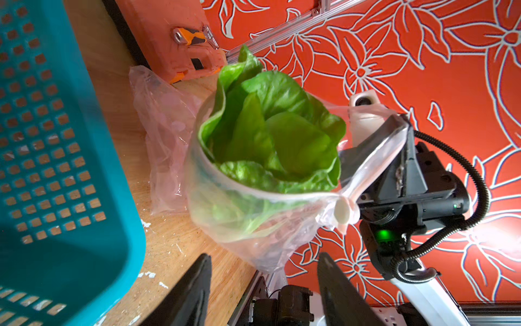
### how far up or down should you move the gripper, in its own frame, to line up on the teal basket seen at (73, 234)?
29 mm down

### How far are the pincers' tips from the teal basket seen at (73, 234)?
160 mm

